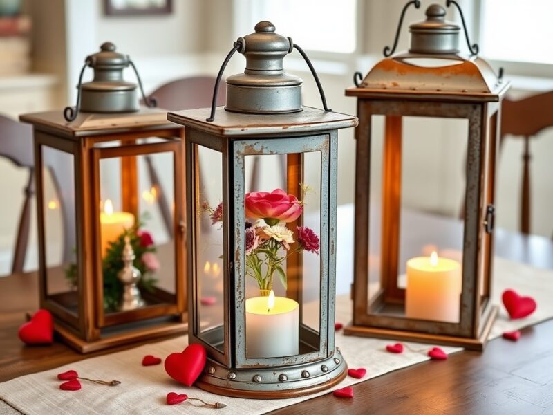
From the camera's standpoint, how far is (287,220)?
120 cm

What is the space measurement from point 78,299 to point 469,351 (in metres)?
0.63

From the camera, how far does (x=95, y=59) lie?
1.42m

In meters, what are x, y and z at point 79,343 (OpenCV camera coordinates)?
(-0.31, 0.21, 1.39)

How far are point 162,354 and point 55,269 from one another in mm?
504

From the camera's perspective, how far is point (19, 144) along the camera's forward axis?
2.00 metres

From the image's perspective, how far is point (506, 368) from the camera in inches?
52.1

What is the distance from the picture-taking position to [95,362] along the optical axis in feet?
4.39

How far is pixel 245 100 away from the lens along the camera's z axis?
118 cm

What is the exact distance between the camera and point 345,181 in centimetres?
205

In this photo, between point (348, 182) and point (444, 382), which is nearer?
point (444, 382)

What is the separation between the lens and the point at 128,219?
1550mm

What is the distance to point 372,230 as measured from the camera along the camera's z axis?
5.09ft

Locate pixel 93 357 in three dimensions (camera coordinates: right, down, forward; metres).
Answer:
(-0.28, 0.23, 1.36)

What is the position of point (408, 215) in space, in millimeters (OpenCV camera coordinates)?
(322, 19, 2146)

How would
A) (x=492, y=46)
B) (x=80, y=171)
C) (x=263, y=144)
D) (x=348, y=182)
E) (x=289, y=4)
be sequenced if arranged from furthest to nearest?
(x=289, y=4), (x=492, y=46), (x=348, y=182), (x=80, y=171), (x=263, y=144)

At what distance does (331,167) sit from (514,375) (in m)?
0.42

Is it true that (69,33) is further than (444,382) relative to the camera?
Yes

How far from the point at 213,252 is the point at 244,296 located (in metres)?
0.09

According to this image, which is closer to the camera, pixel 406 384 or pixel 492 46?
pixel 406 384

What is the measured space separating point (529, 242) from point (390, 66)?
2.65ft

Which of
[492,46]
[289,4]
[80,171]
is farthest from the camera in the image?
[289,4]

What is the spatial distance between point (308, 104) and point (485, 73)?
2.33 metres
